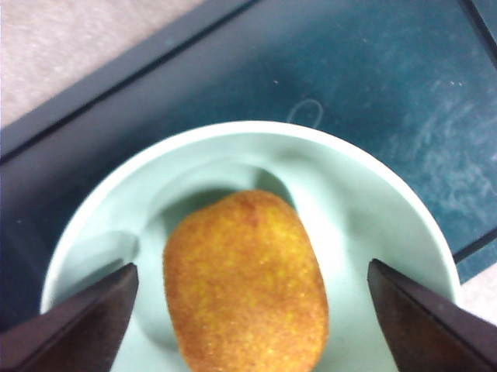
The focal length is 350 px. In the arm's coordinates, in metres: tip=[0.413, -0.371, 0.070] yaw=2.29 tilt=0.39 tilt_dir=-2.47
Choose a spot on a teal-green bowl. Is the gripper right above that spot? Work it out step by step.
Teal-green bowl: at (373, 210)
Going straight down, the gripper lands at: (257, 270)
Gap right in the picture ≈ 0.041 m
Gap up in the picture ≈ 0.021 m
Picture right, in the arm's axes = (cos(yaw), sin(yaw)) = (cos(2.29), sin(2.29)) = (-0.659, 0.752)
Picture up, in the arm's axes = (-sin(yaw), cos(yaw)) = (-0.752, -0.659)
Move = gap right × picture right + gap up × picture up = 0.041 × (-0.659, 0.752) + 0.021 × (-0.752, -0.659) = (-0.043, 0.017) m
Target = tip + move = (0.413, -0.371) + (-0.043, 0.017) = (0.370, -0.354) m
Distance to move = √((-0.043)² + 0.017²) = 0.046 m
Lined up (within 0.02 m)? 0.046 ≥ 0.02, so no
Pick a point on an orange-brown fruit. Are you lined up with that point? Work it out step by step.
Orange-brown fruit: at (245, 287)
Going straight down, the gripper lands at: (257, 270)
Gap right in the picture ≈ -0.004 m
Gap up in the picture ≈ -0.002 m
Picture right, in the arm's axes = (cos(yaw), sin(yaw)) = (cos(2.29), sin(2.29)) = (-0.659, 0.752)
Picture up, in the arm's axes = (-sin(yaw), cos(yaw)) = (-0.752, -0.659)
Move = gap right × picture right + gap up × picture up = -0.004 × (-0.659, 0.752) + (-0.002) × (-0.752, -0.659) = (0.004, -0.002) m
Target = tip + move = (0.413, -0.371) + (0.004, -0.002) = (0.417, -0.373) m
Distance to move = √(0.004² + (-0.002)²) = 0.004 m
Lined up (within 0.02 m)? 0.004 < 0.02, so yes
